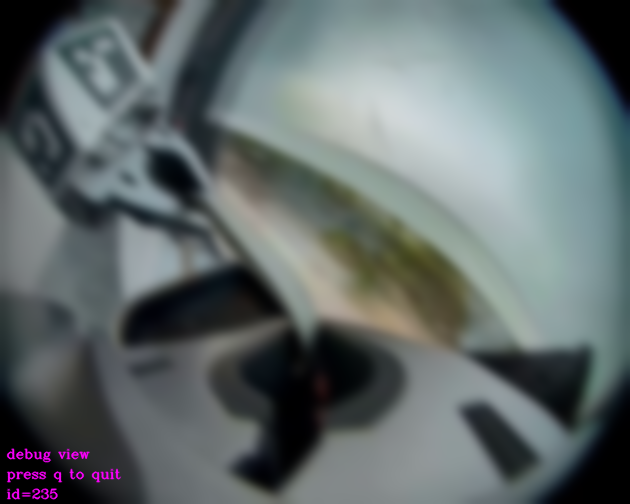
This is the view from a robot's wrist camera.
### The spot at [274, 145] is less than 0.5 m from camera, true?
yep

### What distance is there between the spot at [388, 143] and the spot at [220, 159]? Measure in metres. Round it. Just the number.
0.56

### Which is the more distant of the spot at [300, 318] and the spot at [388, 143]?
spot at [388, 143]

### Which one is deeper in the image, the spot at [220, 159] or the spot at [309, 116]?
spot at [220, 159]

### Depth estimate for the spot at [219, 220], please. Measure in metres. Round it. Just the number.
0.10

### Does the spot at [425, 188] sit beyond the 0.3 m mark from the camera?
nope

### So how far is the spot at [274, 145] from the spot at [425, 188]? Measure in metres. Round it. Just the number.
0.29

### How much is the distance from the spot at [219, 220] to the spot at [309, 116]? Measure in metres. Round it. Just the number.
0.24

